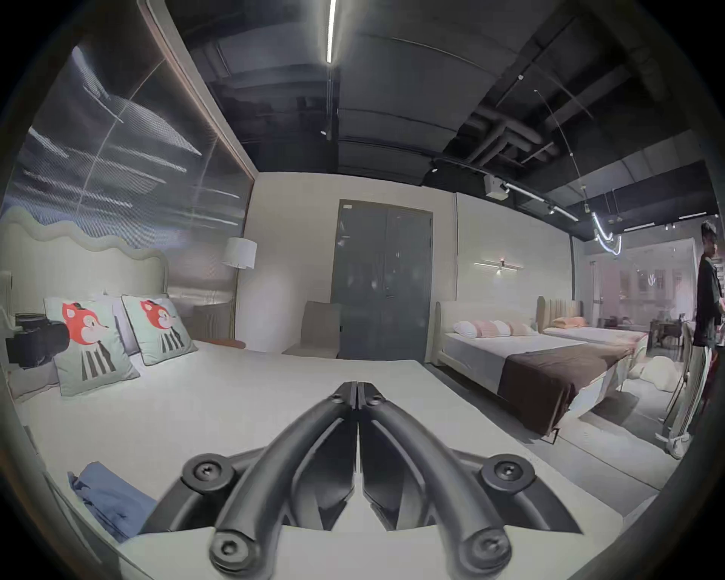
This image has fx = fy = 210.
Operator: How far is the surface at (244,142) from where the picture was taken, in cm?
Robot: The surface at (244,142) sits about 277.8 centimetres away.
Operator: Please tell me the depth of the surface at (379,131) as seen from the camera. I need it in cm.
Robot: Approximately 199.0 centimetres.
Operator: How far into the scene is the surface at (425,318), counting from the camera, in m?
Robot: Roughly 3.082 metres.
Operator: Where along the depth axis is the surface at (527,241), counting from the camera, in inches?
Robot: About 131.8 inches from the camera.
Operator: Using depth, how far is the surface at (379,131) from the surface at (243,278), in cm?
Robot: Approximately 256.9 centimetres.
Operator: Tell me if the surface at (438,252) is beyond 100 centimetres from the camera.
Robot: yes
